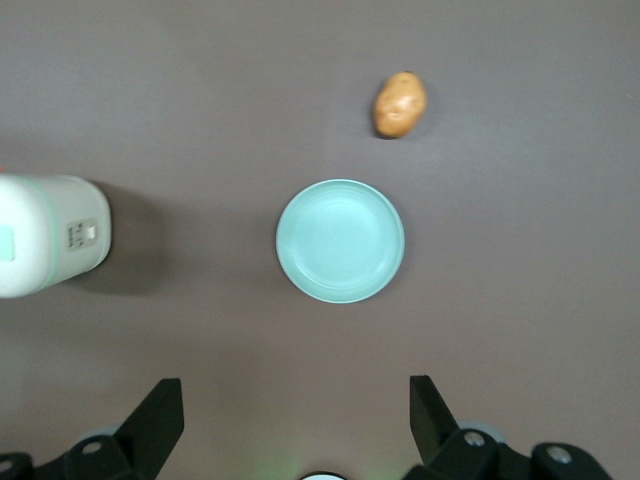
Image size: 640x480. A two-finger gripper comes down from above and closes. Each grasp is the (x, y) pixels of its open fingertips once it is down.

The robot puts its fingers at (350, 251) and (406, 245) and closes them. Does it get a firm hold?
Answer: Yes

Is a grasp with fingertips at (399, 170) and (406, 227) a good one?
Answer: No

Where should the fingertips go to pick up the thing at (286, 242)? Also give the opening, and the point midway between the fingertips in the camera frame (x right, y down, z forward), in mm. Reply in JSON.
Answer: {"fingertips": [[338, 174], [339, 230]], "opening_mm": 88, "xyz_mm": [24, -59, 610]}

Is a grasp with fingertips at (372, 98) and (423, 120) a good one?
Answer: Yes

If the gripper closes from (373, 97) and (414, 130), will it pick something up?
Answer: Yes

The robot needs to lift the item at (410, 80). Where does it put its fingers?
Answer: [[373, 91], [423, 123]]

